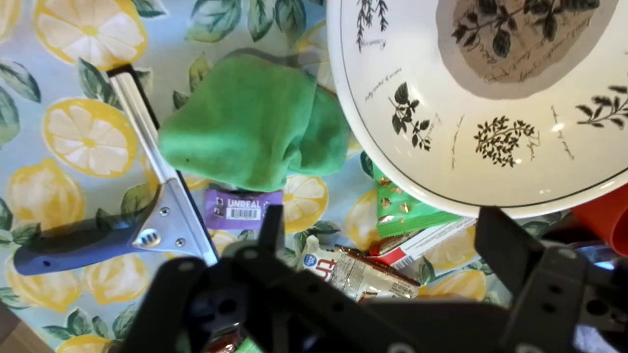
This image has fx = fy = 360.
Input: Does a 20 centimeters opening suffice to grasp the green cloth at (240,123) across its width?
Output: Yes.
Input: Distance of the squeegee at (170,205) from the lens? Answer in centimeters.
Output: 33.7 centimeters.
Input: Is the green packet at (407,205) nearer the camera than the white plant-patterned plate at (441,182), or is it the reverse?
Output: The white plant-patterned plate.
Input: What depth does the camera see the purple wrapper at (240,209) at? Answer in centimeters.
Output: 35.0 centimeters.
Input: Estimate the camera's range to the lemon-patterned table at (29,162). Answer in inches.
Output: 12.6 inches.
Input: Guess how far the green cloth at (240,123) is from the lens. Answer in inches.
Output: 11.2 inches.
